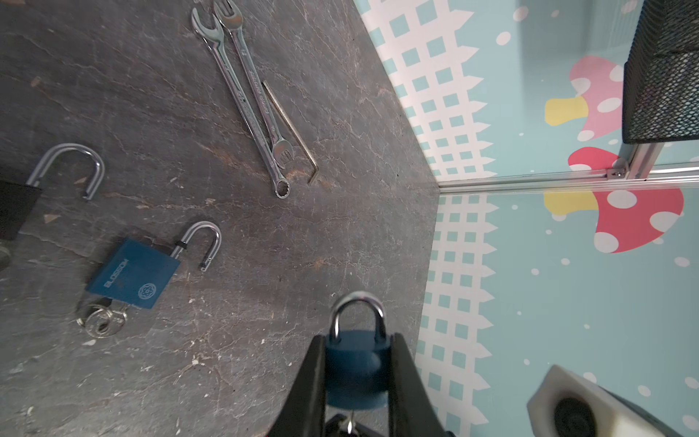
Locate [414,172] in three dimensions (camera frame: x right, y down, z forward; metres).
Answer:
(0.149, -0.090, 0.599)

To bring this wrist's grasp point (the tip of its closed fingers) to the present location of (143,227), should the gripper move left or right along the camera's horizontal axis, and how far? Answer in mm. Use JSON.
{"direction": "left", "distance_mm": 152}

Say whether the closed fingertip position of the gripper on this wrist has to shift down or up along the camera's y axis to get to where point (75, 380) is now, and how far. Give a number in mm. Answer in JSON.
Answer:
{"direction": "down", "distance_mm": 46}

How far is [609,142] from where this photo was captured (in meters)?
0.529

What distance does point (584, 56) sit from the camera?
41.2 centimetres

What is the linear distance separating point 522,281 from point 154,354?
2.280 feet

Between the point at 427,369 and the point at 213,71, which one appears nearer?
the point at 213,71

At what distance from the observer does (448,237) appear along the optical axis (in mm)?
742

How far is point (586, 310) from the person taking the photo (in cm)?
51.0

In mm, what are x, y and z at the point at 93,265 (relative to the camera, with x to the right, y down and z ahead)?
(-168, 33, 157)

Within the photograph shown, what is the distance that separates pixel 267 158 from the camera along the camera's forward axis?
253 millimetres

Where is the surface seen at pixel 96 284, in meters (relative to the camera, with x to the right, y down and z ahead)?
(-0.157, 0.042, 0.149)

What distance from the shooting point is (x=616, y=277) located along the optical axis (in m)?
0.509

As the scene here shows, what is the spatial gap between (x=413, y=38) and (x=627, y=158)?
535 mm

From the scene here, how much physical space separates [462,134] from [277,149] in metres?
0.517

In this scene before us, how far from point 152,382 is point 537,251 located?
738mm

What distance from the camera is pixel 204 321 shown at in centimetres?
21.0

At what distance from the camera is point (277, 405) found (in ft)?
0.886

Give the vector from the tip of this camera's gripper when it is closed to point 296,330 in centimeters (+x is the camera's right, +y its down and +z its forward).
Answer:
(-6.8, 8.3, 19.8)

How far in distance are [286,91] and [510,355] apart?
65.7cm

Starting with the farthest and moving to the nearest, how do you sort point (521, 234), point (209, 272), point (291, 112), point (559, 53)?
point (521, 234)
point (559, 53)
point (291, 112)
point (209, 272)

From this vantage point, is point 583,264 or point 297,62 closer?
point 297,62

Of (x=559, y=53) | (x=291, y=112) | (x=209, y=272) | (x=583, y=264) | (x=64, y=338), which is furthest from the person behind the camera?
(x=583, y=264)

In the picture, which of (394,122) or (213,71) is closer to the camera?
(213,71)

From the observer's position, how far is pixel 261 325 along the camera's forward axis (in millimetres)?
255

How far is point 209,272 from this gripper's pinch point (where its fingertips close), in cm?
17.3

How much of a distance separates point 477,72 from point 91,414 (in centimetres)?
64.6
